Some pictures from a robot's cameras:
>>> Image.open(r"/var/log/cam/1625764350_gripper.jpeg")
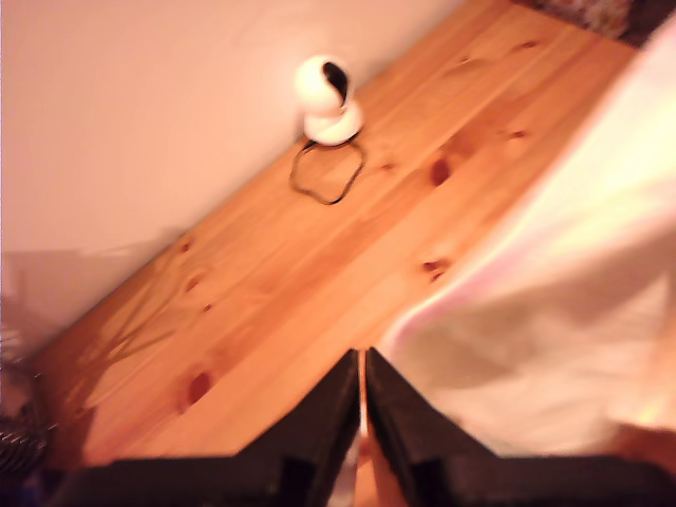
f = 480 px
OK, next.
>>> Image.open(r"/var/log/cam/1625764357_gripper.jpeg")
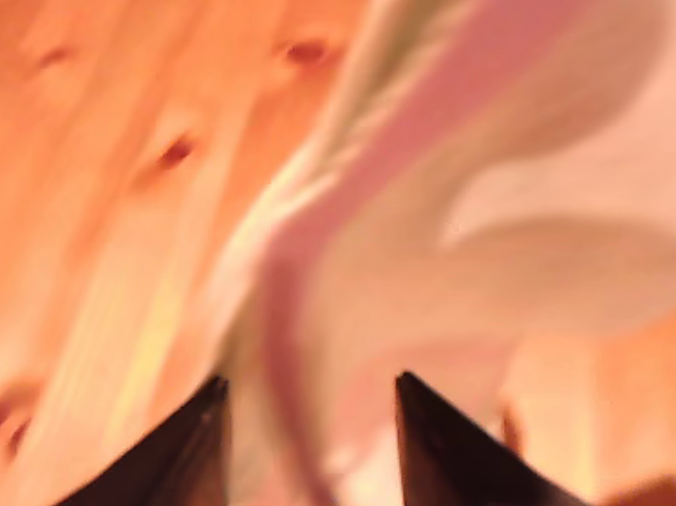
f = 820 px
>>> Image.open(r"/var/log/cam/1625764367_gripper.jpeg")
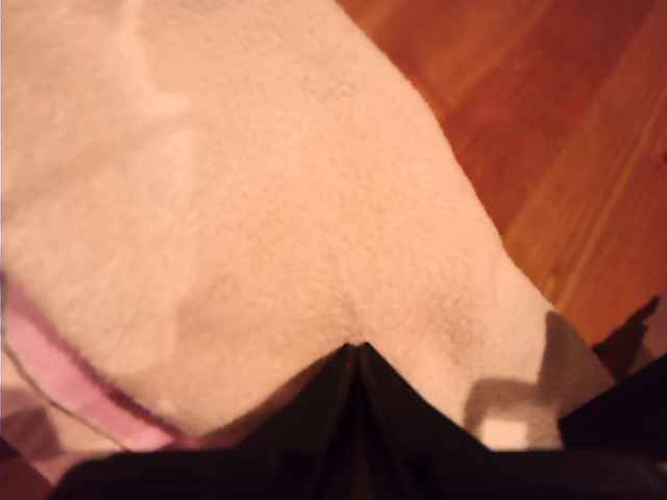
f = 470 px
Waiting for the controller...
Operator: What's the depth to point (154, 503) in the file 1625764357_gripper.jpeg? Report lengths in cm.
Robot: 9.0 cm.
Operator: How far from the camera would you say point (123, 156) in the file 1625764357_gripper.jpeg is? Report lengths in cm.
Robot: 43.9 cm.
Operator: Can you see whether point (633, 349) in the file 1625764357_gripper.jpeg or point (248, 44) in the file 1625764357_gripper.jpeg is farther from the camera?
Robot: Point (248, 44) in the file 1625764357_gripper.jpeg.
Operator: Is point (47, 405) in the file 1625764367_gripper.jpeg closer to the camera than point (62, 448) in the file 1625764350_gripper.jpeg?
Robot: Yes.
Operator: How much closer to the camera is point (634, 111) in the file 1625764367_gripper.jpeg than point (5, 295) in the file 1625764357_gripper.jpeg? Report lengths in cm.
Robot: 15.8 cm.
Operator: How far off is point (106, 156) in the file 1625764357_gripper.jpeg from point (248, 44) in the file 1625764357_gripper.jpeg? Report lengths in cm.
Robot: 12.4 cm.
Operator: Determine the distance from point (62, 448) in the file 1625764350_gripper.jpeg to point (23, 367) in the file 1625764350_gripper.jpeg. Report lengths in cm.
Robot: 14.7 cm.
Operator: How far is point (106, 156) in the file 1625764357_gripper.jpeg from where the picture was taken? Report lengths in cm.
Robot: 43.7 cm.
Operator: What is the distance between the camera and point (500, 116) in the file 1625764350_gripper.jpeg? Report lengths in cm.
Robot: 64.9 cm.
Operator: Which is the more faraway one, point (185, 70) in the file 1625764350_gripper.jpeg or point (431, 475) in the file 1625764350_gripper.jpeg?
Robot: Point (185, 70) in the file 1625764350_gripper.jpeg.
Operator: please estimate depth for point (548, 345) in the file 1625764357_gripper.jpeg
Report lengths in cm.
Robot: 40.5 cm.
